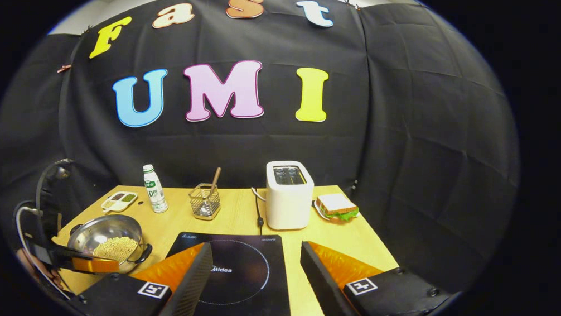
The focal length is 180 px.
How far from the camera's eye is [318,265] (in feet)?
0.320

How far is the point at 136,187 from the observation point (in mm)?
699

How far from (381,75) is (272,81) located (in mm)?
602

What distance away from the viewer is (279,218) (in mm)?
476

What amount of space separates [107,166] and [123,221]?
1.983 ft

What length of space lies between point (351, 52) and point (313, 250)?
1087 mm

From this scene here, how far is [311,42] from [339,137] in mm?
599

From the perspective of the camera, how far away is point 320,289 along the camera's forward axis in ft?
0.266

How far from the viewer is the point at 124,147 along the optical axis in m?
0.696

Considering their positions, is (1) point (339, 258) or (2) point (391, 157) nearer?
(1) point (339, 258)

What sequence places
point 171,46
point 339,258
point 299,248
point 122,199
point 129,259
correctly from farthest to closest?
point 171,46 > point 122,199 > point 299,248 > point 129,259 > point 339,258

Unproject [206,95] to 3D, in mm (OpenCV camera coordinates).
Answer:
(-332, -338, 740)

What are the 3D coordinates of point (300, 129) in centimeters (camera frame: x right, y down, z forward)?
(10.0, -16.0, 87.4)

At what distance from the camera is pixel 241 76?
74.5 centimetres

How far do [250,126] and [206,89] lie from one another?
298mm

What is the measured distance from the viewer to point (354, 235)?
18.01 inches

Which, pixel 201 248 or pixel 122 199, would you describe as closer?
pixel 201 248

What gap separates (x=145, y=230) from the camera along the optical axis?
418 millimetres

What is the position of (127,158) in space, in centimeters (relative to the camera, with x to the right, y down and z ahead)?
(-82.4, -0.9, 71.6)

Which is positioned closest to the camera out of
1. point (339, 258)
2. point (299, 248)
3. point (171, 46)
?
point (339, 258)

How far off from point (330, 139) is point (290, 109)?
0.273 metres

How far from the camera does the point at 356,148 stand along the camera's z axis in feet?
3.139

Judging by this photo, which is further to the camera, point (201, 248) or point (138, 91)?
point (138, 91)
